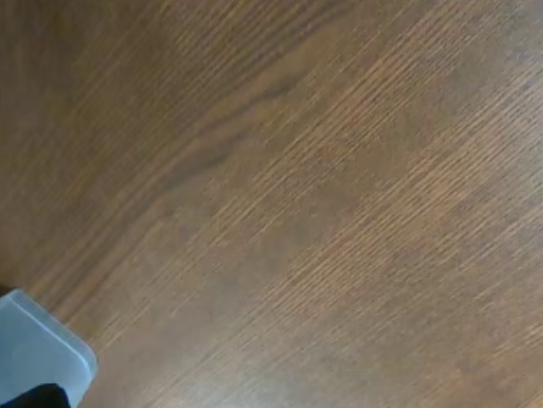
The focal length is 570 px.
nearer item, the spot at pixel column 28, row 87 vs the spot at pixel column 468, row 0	The spot at pixel column 468, row 0
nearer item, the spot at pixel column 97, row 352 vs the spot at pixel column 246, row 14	The spot at pixel column 246, row 14
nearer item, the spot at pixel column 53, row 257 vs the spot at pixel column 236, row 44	The spot at pixel column 236, row 44
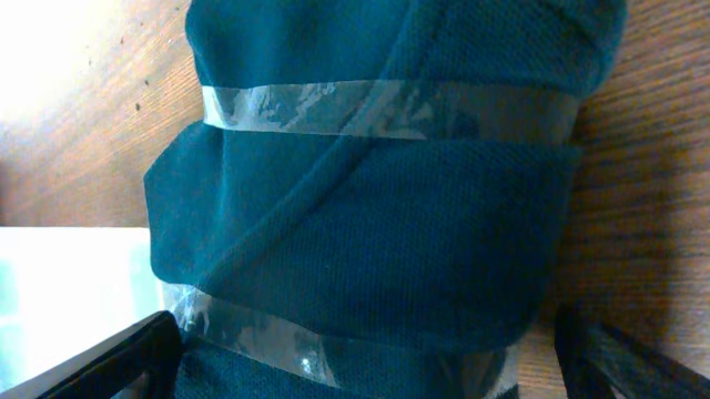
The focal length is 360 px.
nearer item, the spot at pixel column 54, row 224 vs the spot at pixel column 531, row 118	The spot at pixel column 531, row 118
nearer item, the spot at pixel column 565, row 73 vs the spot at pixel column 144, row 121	The spot at pixel column 565, row 73
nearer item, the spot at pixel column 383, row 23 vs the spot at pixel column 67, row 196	The spot at pixel column 383, row 23
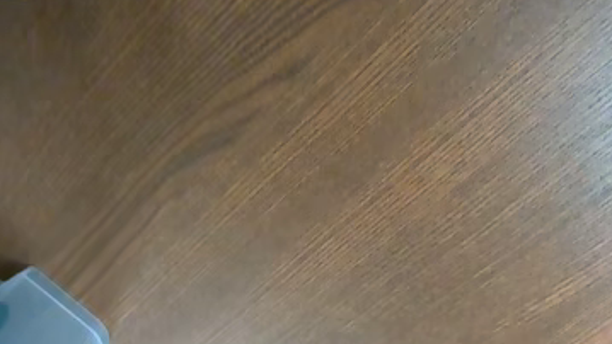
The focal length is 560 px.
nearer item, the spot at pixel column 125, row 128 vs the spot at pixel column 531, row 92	The spot at pixel column 531, row 92
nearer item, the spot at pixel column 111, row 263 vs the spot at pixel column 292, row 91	The spot at pixel column 292, row 91
